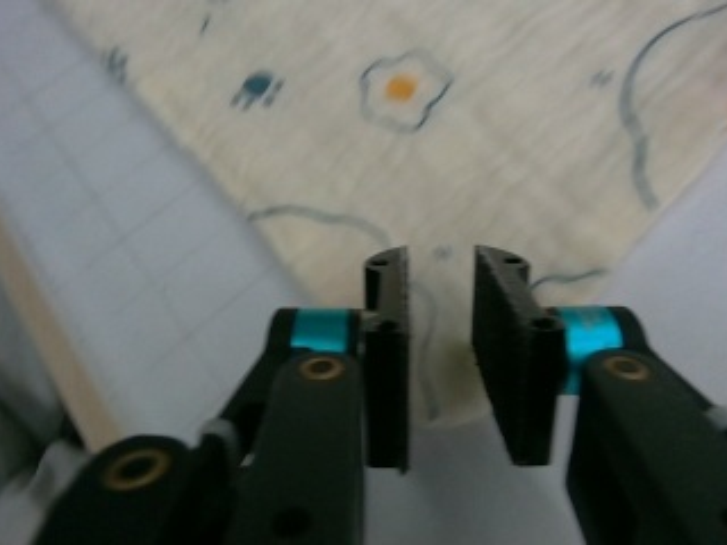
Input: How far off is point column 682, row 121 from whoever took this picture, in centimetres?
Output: The depth is 12.8 centimeters.
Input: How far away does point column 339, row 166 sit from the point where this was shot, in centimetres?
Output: 14.2 centimeters from the camera.
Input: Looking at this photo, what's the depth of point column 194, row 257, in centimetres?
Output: Estimated at 13.9 centimeters.
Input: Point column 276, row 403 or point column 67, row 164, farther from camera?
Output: Point column 67, row 164, by depth.
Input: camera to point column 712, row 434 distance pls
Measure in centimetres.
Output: The camera is 5.4 centimeters from point column 712, row 434.
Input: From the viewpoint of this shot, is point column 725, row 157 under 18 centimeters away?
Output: Yes.
